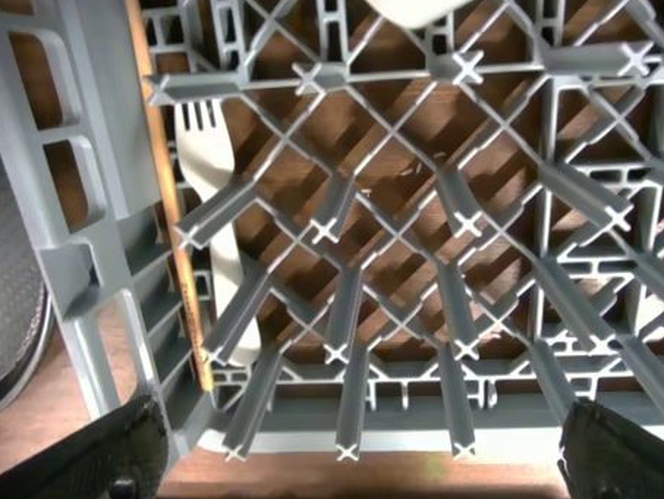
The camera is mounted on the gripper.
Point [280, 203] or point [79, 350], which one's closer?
point [79, 350]
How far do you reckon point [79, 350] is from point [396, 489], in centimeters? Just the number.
23.6
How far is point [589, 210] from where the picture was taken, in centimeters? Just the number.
17.7
